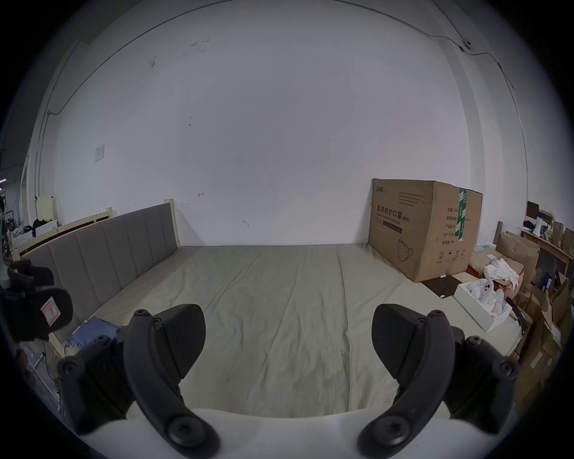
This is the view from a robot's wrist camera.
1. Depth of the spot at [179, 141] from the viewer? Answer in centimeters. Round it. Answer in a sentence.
The camera sees the spot at [179, 141] at a depth of 100 centimeters.
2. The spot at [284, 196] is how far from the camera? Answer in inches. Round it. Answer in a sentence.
Measured from the camera, the spot at [284, 196] is 45 inches away.
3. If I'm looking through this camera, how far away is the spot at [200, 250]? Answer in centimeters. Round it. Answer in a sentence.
The spot at [200, 250] has a depth from the camera of 111 centimeters.
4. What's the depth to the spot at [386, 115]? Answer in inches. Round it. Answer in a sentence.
Relative to the camera, the spot at [386, 115] sits at a depth of 38 inches.
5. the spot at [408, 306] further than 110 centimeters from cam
No
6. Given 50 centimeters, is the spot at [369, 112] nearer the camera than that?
No
